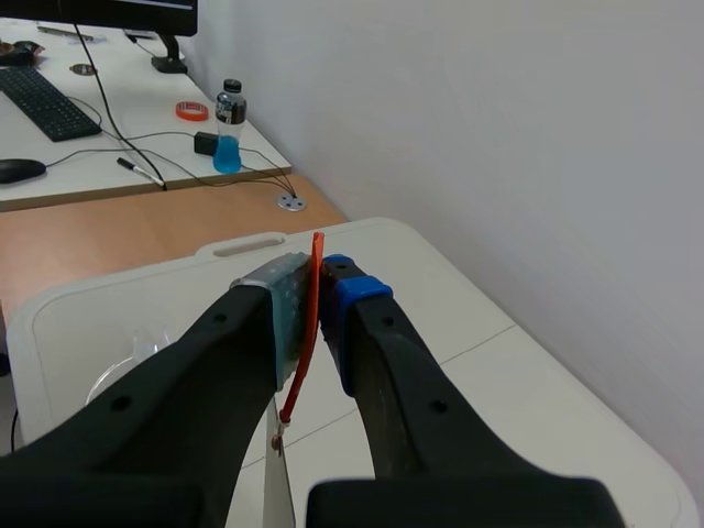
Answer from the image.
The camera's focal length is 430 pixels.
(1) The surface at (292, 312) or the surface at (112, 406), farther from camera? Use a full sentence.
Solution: In this photo, of the surface at (292, 312) and the surface at (112, 406), the more distant one is the surface at (292, 312).
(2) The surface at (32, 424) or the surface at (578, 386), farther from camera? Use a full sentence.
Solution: In this photo, of the surface at (32, 424) and the surface at (578, 386), the more distant one is the surface at (578, 386).
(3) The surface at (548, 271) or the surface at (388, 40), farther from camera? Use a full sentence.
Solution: In this photo, of the surface at (548, 271) and the surface at (388, 40), the more distant one is the surface at (388, 40).
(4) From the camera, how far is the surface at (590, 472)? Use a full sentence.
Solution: The distance between the lens and the surface at (590, 472) is 18.0 inches.
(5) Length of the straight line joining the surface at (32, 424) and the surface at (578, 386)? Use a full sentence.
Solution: The straight-line distance between the surface at (32, 424) and the surface at (578, 386) is 23.0 inches.
